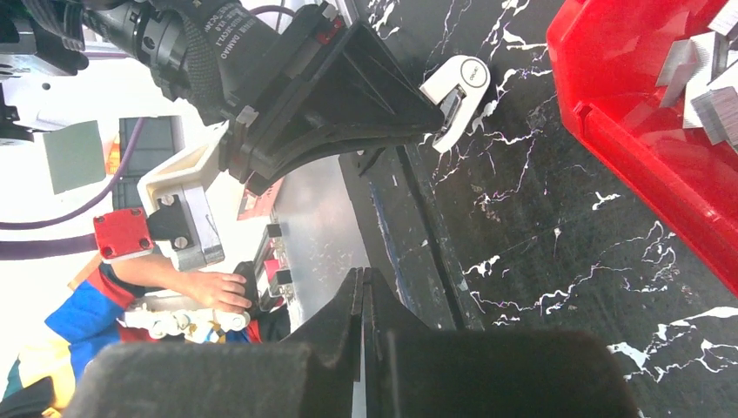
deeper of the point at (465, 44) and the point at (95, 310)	the point at (95, 310)
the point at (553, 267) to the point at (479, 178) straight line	84 millimeters
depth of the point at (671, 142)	149 millimeters
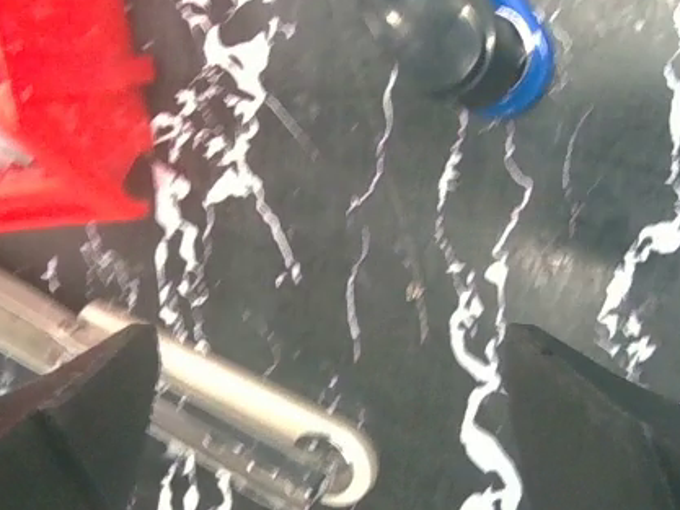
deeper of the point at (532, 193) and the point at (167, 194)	the point at (167, 194)
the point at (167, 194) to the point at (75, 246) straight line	62 millimeters
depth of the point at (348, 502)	301 millimeters
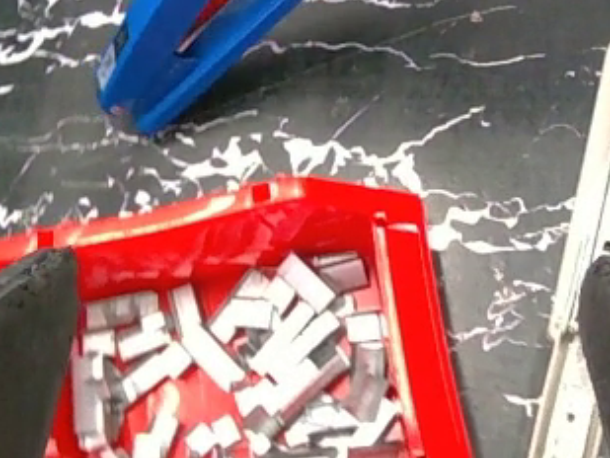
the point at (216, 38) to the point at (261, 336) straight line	136 millimeters
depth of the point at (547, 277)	369 millimeters
